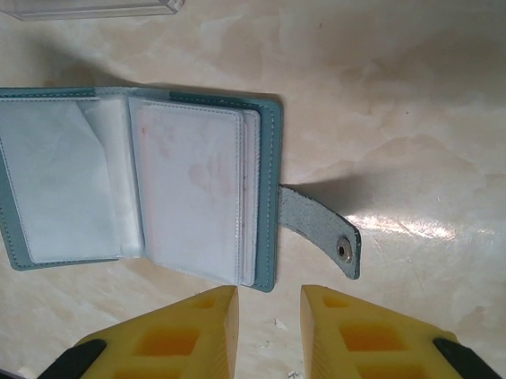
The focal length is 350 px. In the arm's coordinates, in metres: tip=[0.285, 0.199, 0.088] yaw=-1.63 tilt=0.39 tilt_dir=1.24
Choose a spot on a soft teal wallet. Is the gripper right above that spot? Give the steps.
Soft teal wallet: pixel (101, 174)
Going straight down, the gripper lands at: (332, 190)
Gap right in the picture ≈ -0.124 m
Gap up in the picture ≈ -0.003 m
Picture right, in the arm's axes = (cos(yaw), sin(yaw)) = (cos(-1.63), sin(-1.63)) = (-0.059, -0.998)
Picture up, in the arm's axes = (-sin(yaw), cos(yaw)) = (0.998, -0.059)
Move = gap right × picture right + gap up × picture up = -0.124 × (-0.059, -0.998) + (-0.003) × (0.998, -0.059) = (0.004, 0.124) m
New position = tip + move = (0.285, 0.199) + (0.004, 0.124) = (0.289, 0.323) m
Length of the move = √(0.004² + 0.124²) = 0.124 m
Lined up (within 0.02 m)? 0.124 ≥ 0.02, so no
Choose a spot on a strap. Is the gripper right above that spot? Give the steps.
Strap: pixel (320, 225)
Going straight down, the gripper lands at: (332, 190)
Gap right in the picture ≈ -0.002 m
Gap up in the picture ≈ -0.012 m
Picture right, in the arm's axes = (cos(yaw), sin(yaw)) = (cos(-1.63), sin(-1.63)) = (-0.059, -0.998)
Picture up, in the arm's axes = (-sin(yaw), cos(yaw)) = (0.998, -0.059)
Move = gap right × picture right + gap up × picture up = -0.002 × (-0.059, -0.998) + (-0.012) × (0.998, -0.059) = (-0.012, 0.003) m
New position = tip + move = (0.285, 0.199) + (-0.012, 0.003) = (0.273, 0.202) m
Length of the move = √((-0.012)² + 0.003²) = 0.012 m
Lined up (within 0.02 m)? 0.012 < 0.02, so yes
